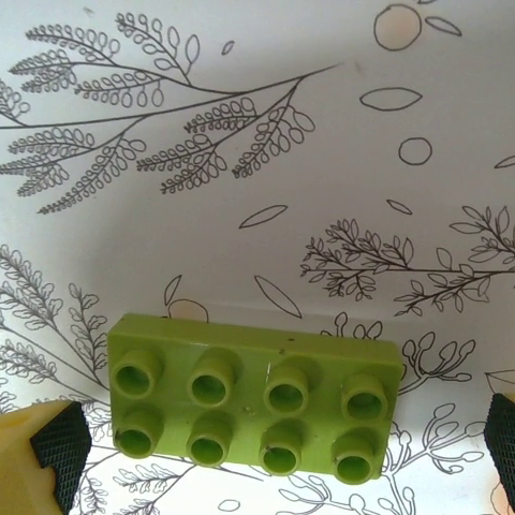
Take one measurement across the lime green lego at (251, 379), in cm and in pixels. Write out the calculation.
Real size ~ 3.2 cm
Edge pixels: (242, 463), (257, 328)
Size in pixels = sqrt((257 - 242)**2 + (463 - 328)**2) = 136 px
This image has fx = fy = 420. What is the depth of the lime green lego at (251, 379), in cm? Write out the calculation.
Depth = focal length * real size / size in pixels = 420 * 3.2 / 136 = 9.9 cm
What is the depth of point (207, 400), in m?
0.089
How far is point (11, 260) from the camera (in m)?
0.096
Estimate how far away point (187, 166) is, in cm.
8.6
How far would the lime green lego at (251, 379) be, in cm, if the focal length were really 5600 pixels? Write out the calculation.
Depth = focal length * real size / size in pixels = 5600 * 3.2 / 136 = 131.8 cm
